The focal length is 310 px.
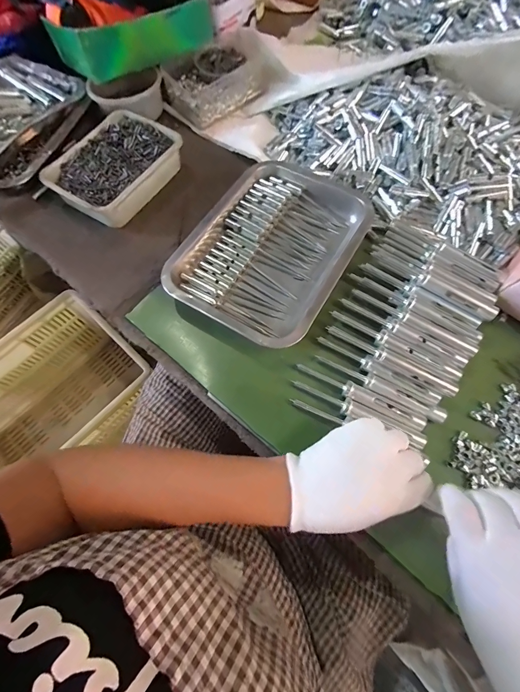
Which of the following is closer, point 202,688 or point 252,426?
point 202,688

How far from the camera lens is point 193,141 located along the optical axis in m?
0.514

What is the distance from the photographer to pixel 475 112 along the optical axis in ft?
1.437

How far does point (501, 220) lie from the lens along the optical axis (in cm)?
41.9

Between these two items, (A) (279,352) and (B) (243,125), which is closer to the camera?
(A) (279,352)

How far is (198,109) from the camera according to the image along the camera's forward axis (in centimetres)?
49.2

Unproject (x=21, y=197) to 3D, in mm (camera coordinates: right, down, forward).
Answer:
(-341, -213, 442)

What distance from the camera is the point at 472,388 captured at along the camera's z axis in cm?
35.2

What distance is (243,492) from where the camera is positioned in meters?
0.269

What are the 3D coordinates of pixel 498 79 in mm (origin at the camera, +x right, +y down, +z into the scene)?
(346, -387, 447)

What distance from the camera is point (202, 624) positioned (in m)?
0.188

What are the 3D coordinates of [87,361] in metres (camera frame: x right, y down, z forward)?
(-0.523, 0.047, 0.936)

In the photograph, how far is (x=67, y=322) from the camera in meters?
0.795

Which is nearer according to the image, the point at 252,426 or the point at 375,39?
the point at 252,426

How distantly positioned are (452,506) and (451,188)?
15.71 inches

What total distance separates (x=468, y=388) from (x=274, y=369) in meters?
0.223

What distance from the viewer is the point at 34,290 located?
3.189 ft

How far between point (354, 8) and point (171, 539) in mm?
895

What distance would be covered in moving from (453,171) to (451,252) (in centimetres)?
13.2

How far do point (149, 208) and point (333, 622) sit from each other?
0.604 meters

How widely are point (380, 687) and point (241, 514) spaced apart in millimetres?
836

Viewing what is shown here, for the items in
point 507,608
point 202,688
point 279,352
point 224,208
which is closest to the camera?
point 202,688

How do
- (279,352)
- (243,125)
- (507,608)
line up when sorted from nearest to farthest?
(507,608) → (279,352) → (243,125)
